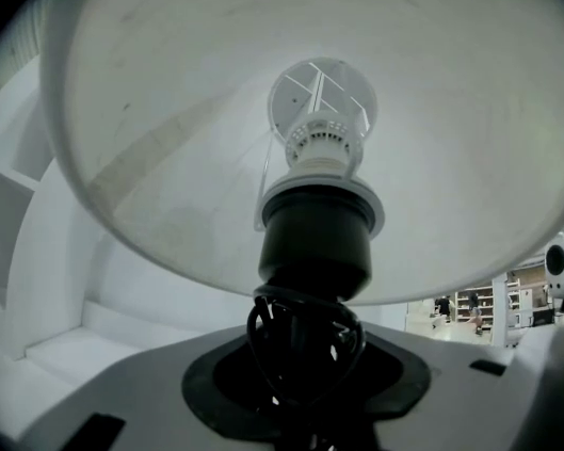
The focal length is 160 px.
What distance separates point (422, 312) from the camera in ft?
2.846

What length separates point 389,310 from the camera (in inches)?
28.41

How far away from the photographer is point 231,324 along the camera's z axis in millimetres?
399

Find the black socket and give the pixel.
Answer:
[315,240]

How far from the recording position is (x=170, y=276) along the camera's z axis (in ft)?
1.218

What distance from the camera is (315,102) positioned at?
468 millimetres

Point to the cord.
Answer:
(283,327)

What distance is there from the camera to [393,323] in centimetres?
72.7

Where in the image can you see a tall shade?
[477,129]
